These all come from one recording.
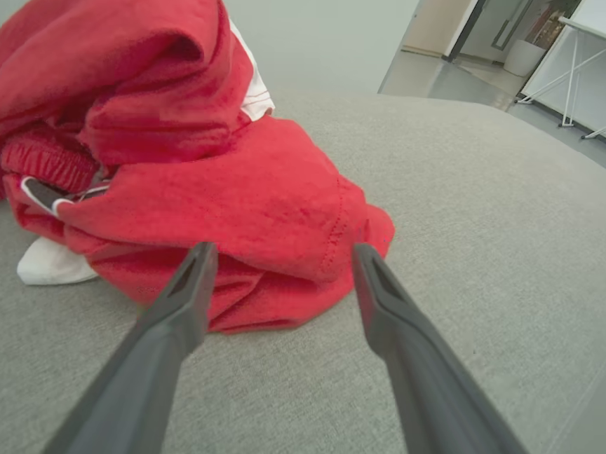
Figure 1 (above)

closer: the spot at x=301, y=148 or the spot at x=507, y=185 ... spot at x=301, y=148
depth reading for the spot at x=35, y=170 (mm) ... 154
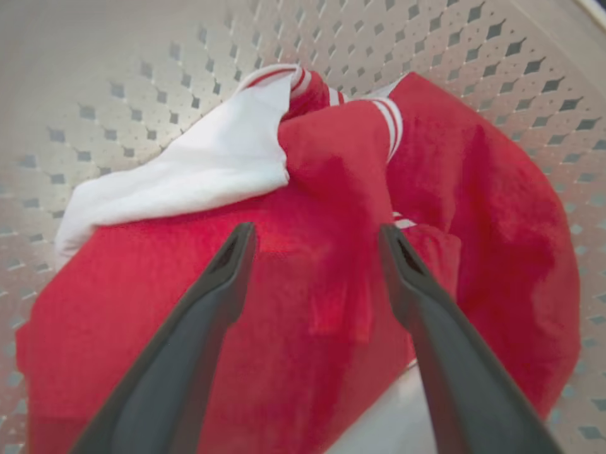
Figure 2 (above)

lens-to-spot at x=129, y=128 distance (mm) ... 113
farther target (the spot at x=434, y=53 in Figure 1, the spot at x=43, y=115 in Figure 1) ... spot at x=434, y=53 in Figure 1
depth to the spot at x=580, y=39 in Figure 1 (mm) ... 3132
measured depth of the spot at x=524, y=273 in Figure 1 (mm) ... 326
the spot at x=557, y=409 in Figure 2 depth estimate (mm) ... 134
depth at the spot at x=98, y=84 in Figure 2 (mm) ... 92
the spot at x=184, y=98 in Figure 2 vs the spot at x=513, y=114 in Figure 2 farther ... spot at x=513, y=114 in Figure 2
